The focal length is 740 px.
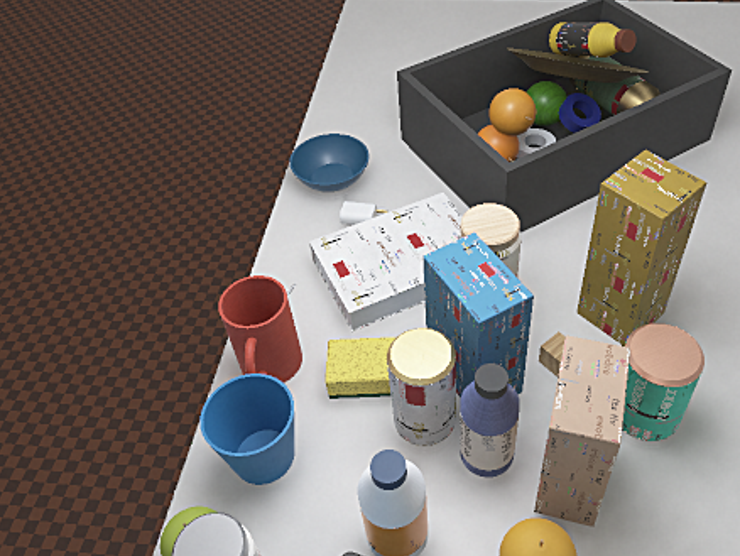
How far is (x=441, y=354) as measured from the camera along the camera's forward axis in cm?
70.1

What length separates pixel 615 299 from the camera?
79.6 centimetres

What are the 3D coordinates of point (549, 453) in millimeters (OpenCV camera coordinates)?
(153, 150, 625)

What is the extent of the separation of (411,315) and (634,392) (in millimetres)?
285

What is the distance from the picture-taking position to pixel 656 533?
69.1 cm

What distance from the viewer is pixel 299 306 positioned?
2.999 feet

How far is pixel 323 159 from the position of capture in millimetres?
1083

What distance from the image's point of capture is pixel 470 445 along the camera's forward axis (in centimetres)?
71.2

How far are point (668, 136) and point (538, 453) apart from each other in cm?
50.6

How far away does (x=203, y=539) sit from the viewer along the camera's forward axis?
596 millimetres

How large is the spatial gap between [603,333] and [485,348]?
21.7 centimetres

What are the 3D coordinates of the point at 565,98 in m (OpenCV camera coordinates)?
(0.288, -0.264, 1.063)

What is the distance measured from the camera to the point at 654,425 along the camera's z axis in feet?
2.376

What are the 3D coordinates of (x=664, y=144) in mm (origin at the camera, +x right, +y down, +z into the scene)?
(413, -187, 1002)

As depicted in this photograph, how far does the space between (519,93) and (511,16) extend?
17.66 inches

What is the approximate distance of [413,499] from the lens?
629 mm
